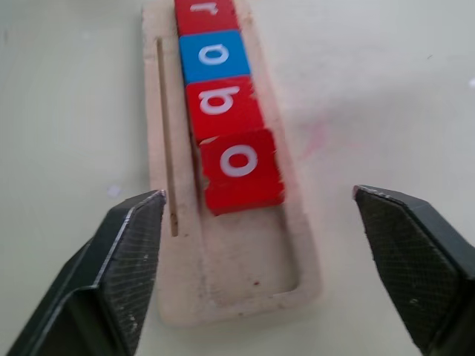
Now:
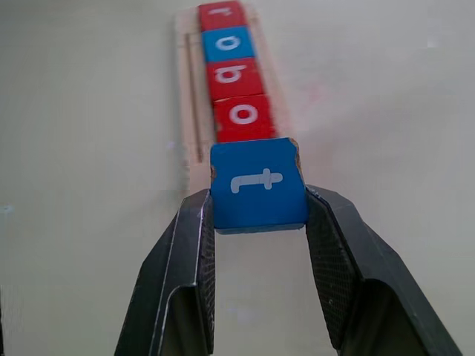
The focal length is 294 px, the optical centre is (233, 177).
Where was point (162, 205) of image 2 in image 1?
hidden
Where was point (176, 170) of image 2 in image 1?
hidden
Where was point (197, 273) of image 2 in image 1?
on the gripper
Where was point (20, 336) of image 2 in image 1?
out of view
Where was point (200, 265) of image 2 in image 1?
on the gripper
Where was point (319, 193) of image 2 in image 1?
on the gripper
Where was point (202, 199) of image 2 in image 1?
on the gripper
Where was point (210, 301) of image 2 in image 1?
on the gripper
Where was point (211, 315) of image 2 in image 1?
on the gripper
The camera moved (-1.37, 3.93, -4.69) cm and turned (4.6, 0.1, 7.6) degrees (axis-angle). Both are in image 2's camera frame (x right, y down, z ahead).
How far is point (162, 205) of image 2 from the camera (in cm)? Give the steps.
In image 1: hidden, so can't triangulate
Depth by eye ≈ 15.9 cm
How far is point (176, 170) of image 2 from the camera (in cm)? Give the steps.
In image 1: hidden, so can't triangulate
Depth by eye ≈ 17.1 cm
